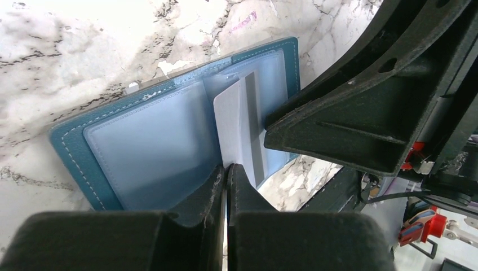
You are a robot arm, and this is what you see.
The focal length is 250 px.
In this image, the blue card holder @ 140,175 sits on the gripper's left.
